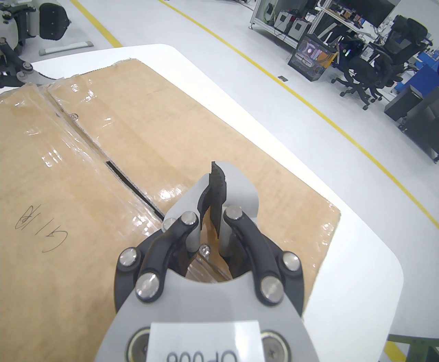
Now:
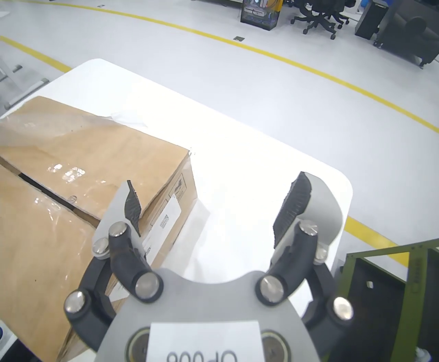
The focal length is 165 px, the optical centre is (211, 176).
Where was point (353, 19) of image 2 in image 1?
[385, 97]
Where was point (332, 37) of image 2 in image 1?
[364, 108]
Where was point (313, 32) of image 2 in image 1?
[348, 97]
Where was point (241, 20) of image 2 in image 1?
[289, 63]
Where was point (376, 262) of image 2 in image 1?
hidden
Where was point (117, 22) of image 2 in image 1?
[177, 20]
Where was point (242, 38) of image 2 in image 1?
[286, 79]
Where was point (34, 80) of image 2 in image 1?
[79, 39]
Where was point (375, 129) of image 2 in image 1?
[385, 206]
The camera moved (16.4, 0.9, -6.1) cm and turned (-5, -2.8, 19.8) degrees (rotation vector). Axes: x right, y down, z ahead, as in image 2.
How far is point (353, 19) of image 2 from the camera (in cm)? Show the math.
In image 1: (385, 97)
Lens distortion: too large to triangulate
Estimated depth ≈ 250.9 cm
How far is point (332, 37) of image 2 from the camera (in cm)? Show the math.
In image 1: (364, 108)
Lens distortion: too large to triangulate
Estimated depth ≈ 206.8 cm
